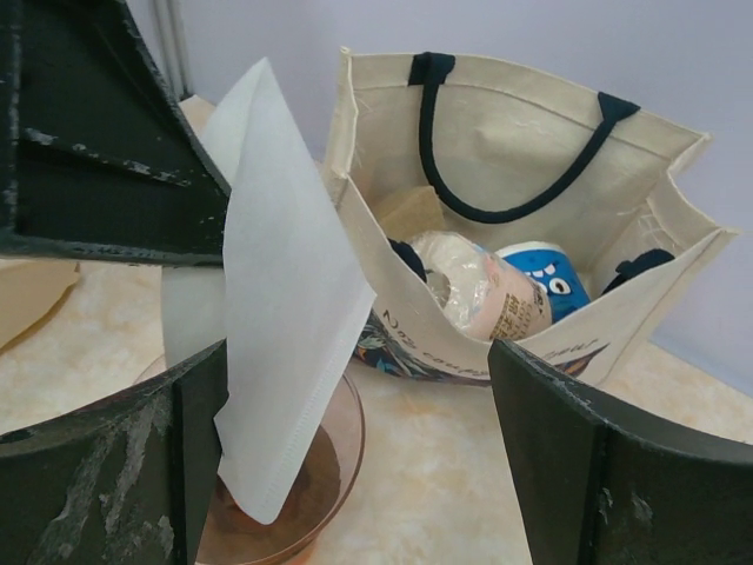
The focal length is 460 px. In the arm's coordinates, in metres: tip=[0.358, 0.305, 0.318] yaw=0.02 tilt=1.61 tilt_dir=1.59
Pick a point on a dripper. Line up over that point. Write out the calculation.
Dripper: pixel (333, 469)
Spot straight below the gripper: (329, 502)
Error right in the image ~ 0.001 m
Error up in the image ~ 0.019 m
Image right, in the arm's axes = (cos(yaw), sin(yaw)) = (cos(0.02), sin(0.02)) = (1.000, 0.020)
Image up, in the arm's axes = (-sin(yaw), cos(yaw)) = (-0.020, 1.000)
Move = error right * image right + error up * image up = 0.001 * (1.000, 0.020) + 0.019 * (-0.020, 1.000) = (0.001, 0.019) m
Target = tip + move = (0.358, 0.305) + (0.001, 0.019) = (0.359, 0.324) m
Distance to move = sqrt(0.001**2 + 0.019**2) = 0.019 m
Lined up to begin with (within 0.02 m)? 0.019 < 0.02, so yes
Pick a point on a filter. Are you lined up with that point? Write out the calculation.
Filter: pixel (277, 341)
Spot straight below the gripper: (329, 502)
Error right in the image ~ -0.028 m
Error up in the image ~ 0.000 m
Image right, in the arm's axes = (cos(yaw), sin(yaw)) = (cos(0.02), sin(0.02)) = (1.000, 0.020)
Image up, in the arm's axes = (-sin(yaw), cos(yaw)) = (-0.020, 1.000)
Move = error right * image right + error up * image up = -0.028 * (1.000, 0.020) + 0.000 * (-0.020, 1.000) = (-0.028, -0.001) m
Target = tip + move = (0.358, 0.305) + (-0.028, -0.001) = (0.330, 0.304) m
Distance to move = sqrt((-0.028)**2 + (-0.001)**2) = 0.028 m
Lined up (within 0.02 m)? 0.028 >= 0.02, so no
